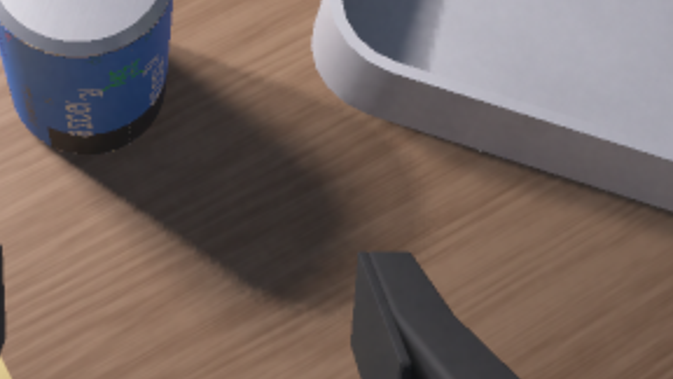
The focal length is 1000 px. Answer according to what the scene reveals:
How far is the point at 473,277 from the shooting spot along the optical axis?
47.5 cm

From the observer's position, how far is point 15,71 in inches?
15.42

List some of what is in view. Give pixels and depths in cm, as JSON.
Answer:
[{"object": "can", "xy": [82, 17], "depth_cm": 36.0}]

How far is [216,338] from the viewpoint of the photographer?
1.450 ft

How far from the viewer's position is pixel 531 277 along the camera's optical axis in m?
0.481

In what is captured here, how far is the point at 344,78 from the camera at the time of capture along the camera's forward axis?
1.557ft

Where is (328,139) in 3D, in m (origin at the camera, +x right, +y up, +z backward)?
(-0.004, 0.024, -0.484)

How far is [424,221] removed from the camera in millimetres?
480

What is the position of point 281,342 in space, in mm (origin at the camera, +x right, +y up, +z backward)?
(-25, -68, -447)

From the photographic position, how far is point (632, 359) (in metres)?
0.477

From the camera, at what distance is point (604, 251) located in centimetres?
49.2
